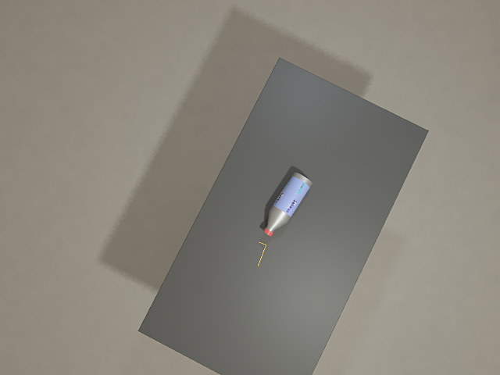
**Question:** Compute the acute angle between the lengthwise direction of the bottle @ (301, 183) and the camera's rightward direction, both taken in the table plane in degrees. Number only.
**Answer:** 57

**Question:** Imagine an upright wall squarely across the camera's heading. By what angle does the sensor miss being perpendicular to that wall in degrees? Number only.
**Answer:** 4

